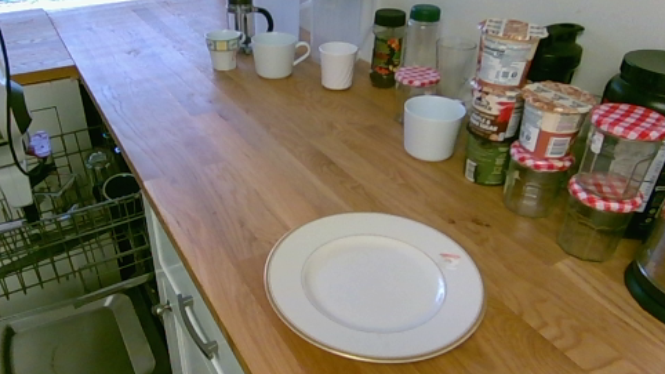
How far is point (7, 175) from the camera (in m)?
0.897
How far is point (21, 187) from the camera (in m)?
0.911
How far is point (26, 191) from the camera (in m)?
0.918
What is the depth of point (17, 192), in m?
0.911
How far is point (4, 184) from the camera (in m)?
0.898
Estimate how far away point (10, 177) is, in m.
0.898
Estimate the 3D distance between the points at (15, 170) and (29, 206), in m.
0.140
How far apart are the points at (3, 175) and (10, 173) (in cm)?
1.1
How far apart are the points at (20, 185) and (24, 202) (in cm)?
3.3
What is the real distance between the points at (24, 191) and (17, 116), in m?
0.151
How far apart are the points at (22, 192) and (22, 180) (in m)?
0.023
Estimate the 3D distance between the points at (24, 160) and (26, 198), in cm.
6.7
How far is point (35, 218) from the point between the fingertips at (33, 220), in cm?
1.3
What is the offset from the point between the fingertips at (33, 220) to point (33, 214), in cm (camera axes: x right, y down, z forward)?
0.9, -1.2, -1.8
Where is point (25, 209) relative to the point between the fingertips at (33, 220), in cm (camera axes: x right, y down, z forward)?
0.1, -2.3, -3.5
